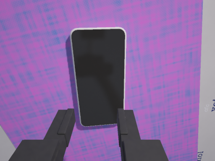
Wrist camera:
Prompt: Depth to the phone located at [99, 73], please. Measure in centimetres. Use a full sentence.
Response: The phone located at [99, 73] has a depth from the camera of 17.3 centimetres.

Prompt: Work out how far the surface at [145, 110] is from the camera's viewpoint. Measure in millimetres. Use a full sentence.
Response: The camera sees the surface at [145, 110] at a depth of 211 millimetres.

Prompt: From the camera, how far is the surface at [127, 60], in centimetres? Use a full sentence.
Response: The range from the camera to the surface at [127, 60] is 17.9 centimetres.

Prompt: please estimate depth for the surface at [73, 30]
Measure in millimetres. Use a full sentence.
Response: Looking through the camera, the surface at [73, 30] is about 152 millimetres away.

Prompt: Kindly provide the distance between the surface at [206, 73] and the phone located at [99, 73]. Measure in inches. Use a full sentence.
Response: A straight line from the surface at [206, 73] to the phone located at [99, 73] would be 6.5 inches long.

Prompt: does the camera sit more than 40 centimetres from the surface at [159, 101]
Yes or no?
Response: no

